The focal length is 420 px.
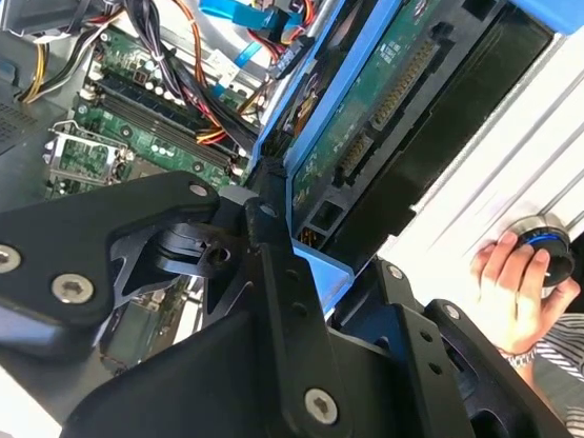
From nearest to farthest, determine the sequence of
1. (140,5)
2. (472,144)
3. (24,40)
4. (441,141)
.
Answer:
(441,141), (140,5), (24,40), (472,144)

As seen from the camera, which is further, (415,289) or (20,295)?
(415,289)

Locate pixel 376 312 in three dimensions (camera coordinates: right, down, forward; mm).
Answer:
(22, 24, 110)

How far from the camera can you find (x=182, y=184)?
0.106m

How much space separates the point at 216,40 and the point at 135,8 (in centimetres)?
10.5

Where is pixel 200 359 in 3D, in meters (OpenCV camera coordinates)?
(-0.015, 0.023, 0.068)

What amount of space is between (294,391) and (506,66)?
87 millimetres

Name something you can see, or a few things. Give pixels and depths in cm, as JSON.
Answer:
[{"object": "round black-and-blue knob", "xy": [542, 245], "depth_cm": 44.0}, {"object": "disk", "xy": [386, 112], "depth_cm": 11.1}, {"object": "ribbed table", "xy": [566, 134], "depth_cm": 41.9}]

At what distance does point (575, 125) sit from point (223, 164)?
34.6 cm

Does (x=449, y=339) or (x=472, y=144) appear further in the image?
(x=472, y=144)

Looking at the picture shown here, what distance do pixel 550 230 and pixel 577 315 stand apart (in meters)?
0.418

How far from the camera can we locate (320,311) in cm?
8.3

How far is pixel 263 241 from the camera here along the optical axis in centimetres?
10.3

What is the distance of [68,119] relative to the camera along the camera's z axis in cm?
39.4

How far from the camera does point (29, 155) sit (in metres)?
0.353

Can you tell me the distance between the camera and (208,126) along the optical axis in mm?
379

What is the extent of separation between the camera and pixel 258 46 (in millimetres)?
319

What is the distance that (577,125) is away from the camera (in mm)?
414
